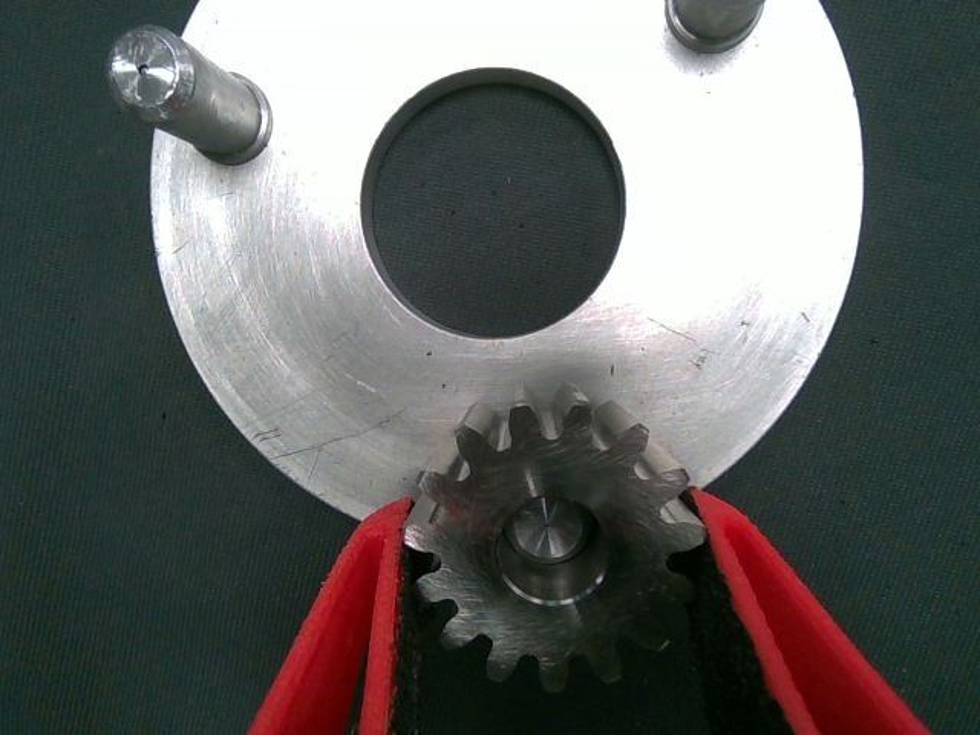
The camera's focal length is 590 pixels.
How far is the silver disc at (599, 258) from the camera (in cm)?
11.4
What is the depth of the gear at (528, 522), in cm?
8.1
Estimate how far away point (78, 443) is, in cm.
12.9
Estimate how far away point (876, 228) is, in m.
0.11
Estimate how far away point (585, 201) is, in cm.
11.6
